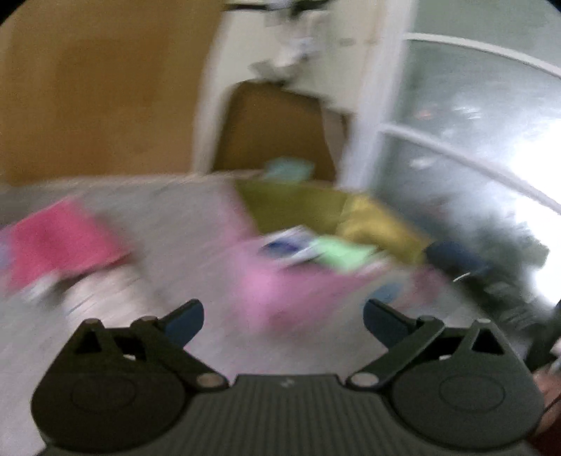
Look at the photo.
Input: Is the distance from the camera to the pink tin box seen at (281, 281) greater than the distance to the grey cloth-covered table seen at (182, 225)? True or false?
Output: False
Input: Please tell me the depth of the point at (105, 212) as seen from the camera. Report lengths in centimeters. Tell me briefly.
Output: Maybe 36 cm.
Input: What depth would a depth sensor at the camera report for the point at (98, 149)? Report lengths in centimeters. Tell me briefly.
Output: Close to 34 cm.
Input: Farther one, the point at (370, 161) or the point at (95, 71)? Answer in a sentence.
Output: That's the point at (370, 161).
